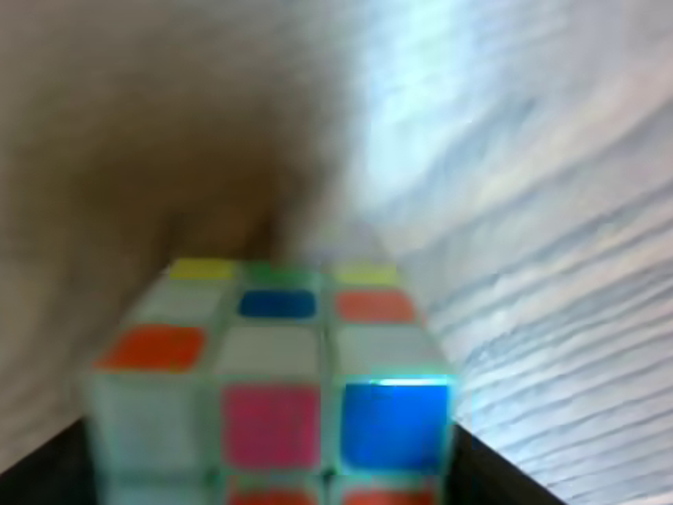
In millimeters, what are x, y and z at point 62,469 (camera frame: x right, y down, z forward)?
(-39, 31, 67)

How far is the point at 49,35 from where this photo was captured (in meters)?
0.108

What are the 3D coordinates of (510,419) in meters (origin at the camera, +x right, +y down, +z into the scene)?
(0.047, 0.046, 0.146)

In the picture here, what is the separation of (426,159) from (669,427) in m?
0.101

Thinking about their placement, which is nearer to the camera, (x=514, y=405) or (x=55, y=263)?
(x=55, y=263)

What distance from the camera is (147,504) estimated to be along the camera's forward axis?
3.12 inches

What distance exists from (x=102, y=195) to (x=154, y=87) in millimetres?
29

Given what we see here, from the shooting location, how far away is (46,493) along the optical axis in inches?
2.50

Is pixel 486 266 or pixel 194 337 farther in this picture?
pixel 486 266

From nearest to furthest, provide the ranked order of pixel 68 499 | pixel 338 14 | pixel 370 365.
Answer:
pixel 68 499 < pixel 370 365 < pixel 338 14

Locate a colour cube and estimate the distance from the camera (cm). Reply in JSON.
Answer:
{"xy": [279, 412], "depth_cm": 8.4}

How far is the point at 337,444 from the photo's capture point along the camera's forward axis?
0.086 m

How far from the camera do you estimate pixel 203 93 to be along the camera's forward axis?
115mm

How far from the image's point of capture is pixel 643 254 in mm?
135

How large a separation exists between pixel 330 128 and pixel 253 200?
25 mm

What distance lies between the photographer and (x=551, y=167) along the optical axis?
0.126 m

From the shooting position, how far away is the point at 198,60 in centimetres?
11.3

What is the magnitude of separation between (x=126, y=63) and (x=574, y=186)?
0.109 m
